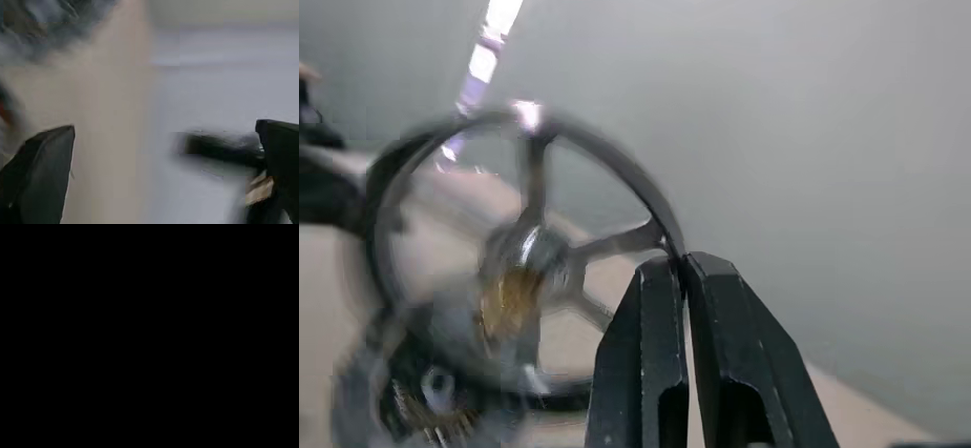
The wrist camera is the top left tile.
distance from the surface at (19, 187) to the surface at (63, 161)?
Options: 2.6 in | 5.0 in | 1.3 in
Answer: 1.3 in
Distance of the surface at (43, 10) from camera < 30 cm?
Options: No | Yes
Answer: Yes
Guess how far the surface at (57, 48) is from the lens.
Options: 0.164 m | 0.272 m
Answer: 0.164 m
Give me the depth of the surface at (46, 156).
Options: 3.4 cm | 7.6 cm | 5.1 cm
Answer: 7.6 cm
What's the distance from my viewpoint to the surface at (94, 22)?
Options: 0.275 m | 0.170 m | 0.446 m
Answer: 0.170 m
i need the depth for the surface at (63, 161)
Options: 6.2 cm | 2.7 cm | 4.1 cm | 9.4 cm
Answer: 9.4 cm
